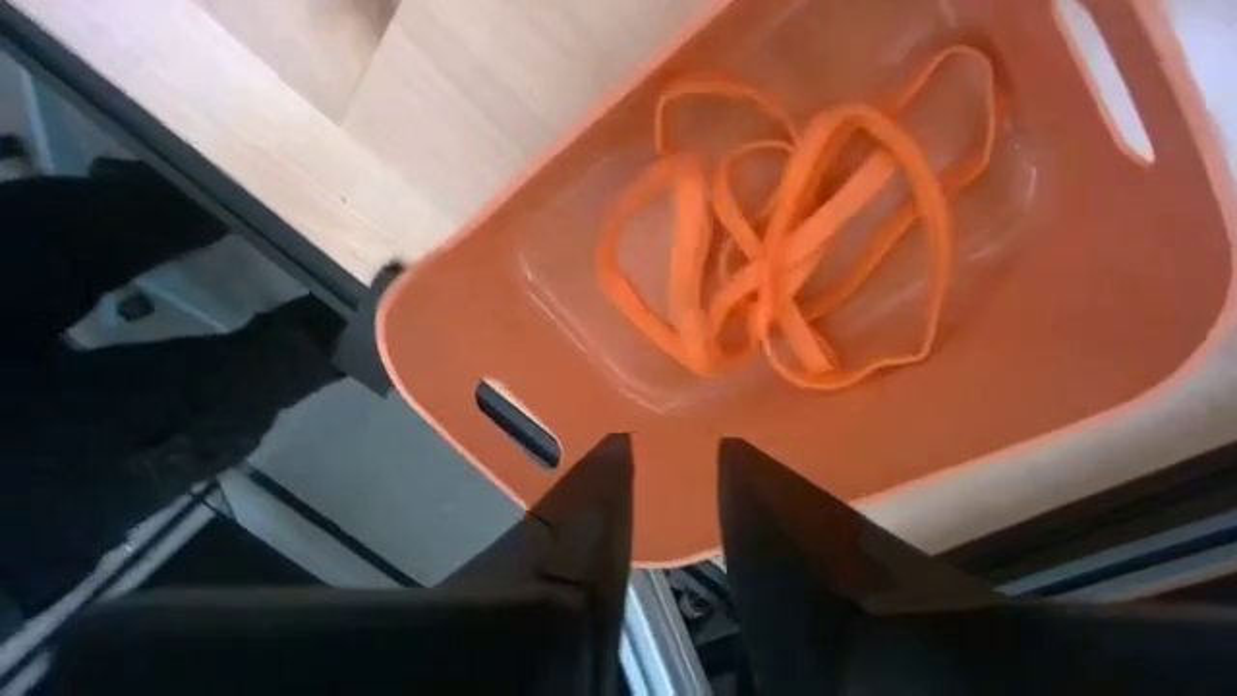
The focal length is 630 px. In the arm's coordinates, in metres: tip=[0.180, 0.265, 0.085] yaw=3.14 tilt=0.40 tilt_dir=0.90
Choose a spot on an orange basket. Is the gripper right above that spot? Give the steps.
Orange basket: at (1093, 254)
Where the gripper would land: (732, 257)
Gap right in the image ≈ 0.074 m
Gap up in the image ≈ 0.018 m
Image right, in the arm's axes = (cos(yaw), sin(yaw)) = (cos(3.14), sin(3.14)) = (-1.000, 0.002)
Image up, in the arm's axes = (-sin(yaw), cos(yaw)) = (-0.002, -1.000)
Move = gap right × image right + gap up × image up = 0.074 × (-1.000, 0.002) + 0.018 × (-0.002, -1.000) = (-0.074, -0.018) m
New position = tip + move = (0.180, 0.265) + (-0.074, -0.018) = (0.106, 0.247) m
Distance to move = √((-0.074)² + (-0.018)²) = 0.076 m
Lined up (within 0.02 m)? 0.076 ≥ 0.02, so no
